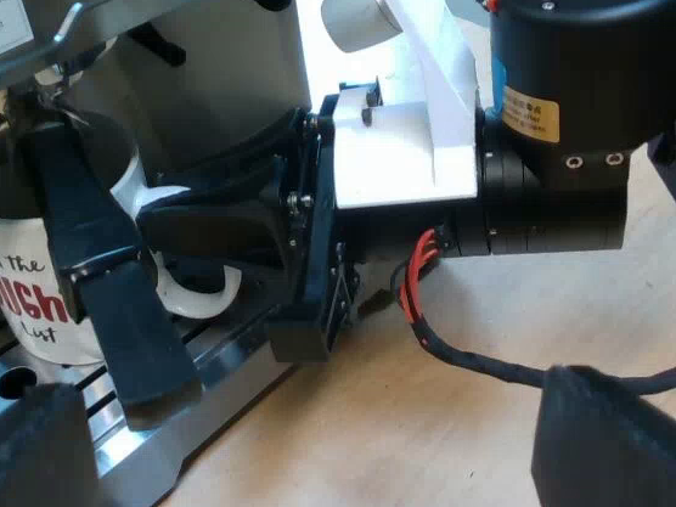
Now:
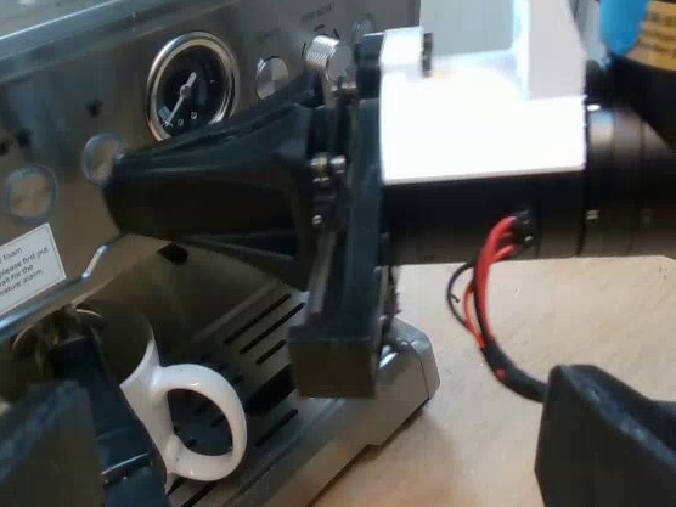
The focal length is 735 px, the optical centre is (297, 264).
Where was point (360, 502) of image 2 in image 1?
[367, 348]
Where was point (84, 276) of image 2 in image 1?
[56, 40]
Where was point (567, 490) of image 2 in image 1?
on the gripper
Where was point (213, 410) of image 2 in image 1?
hidden
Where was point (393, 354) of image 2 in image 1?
hidden
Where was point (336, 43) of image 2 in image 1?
out of view
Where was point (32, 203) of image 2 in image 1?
out of view
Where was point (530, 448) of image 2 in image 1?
[551, 299]
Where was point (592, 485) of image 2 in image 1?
on the gripper
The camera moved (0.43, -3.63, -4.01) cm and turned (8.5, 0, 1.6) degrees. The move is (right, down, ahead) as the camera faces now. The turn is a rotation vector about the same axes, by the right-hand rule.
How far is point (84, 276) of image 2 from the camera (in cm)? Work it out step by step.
In image 1: (56, 40)
Lens distortion: small
Without the rotation = (56, 40) rotated by (-8.5, 0, -1.6) degrees = (59, 161)
Parallax in y = 161 - 276 = -115 px
Pixels from centre = 161 - 264 = -103 px
Depth = (focal length × move down - pixels from centre × move ahead) / parallax = (735 × (-3.63) - (-103) × (-4.01)) / (-115) = (-2668.05 - 413.03) / (-115) = -3081.08 / (-115) = 26.8 cm
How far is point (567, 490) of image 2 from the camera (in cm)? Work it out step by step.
In image 1: it moves with the camera, so can't triangulate
Depth ≈ 11.0 cm
